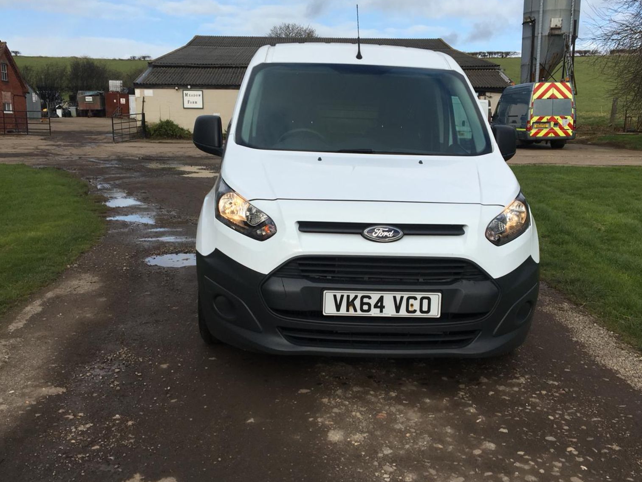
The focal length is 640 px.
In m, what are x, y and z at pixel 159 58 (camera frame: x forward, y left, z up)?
(37.76, 9.42, 10.64)

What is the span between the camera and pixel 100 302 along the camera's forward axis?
524 cm

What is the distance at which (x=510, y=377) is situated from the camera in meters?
3.85

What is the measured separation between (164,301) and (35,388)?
166cm

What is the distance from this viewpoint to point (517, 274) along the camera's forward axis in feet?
11.4

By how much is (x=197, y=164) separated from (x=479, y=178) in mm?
15948

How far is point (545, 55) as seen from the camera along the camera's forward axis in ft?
92.5

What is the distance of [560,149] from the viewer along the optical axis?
81.4ft

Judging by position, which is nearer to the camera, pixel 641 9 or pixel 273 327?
pixel 273 327

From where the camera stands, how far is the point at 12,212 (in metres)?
9.52

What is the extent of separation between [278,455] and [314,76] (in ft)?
9.58

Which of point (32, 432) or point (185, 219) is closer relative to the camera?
point (32, 432)

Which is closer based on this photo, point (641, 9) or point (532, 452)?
point (532, 452)

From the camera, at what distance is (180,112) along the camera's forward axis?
35.4m

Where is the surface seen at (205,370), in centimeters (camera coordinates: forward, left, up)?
(390, 71, -79)

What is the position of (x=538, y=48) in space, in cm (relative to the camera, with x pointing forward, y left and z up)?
(2806, -955, 842)

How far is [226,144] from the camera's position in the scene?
4.46 meters

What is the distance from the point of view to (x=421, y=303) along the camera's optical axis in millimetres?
3315

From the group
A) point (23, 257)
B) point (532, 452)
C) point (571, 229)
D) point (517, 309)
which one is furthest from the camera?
point (571, 229)

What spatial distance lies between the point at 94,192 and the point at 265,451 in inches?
408

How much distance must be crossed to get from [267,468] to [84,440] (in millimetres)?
921

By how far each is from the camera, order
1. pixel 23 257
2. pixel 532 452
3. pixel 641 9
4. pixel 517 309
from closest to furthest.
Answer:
pixel 532 452 → pixel 517 309 → pixel 23 257 → pixel 641 9

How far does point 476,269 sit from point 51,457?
226 centimetres
